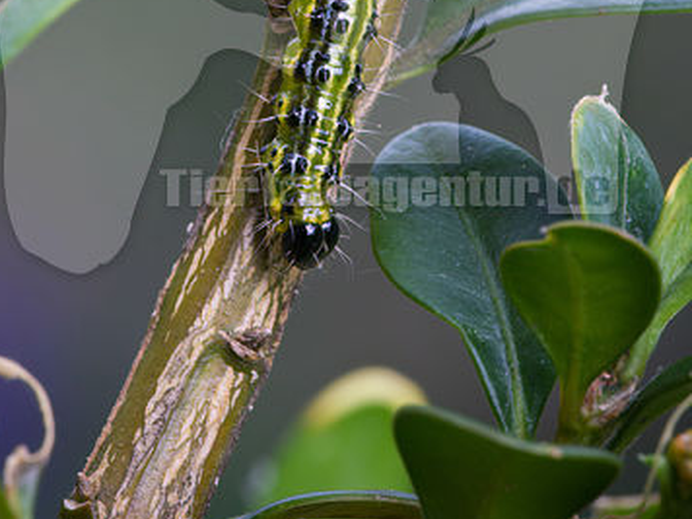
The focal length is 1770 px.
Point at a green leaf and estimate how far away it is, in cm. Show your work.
Location: (465, 247)
Edges: (426, 123), (527, 434)
Size in the image = sqrt((527 - 426)^2 + (434 - 123)^2) = 327 px
Actual size: about 1.8 cm
Depth = focal length * actual size / size in the image = 1770 * 1.8 / 327 = 9.7 cm
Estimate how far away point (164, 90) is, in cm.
10.4
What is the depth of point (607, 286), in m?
0.080
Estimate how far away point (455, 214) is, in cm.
9.5
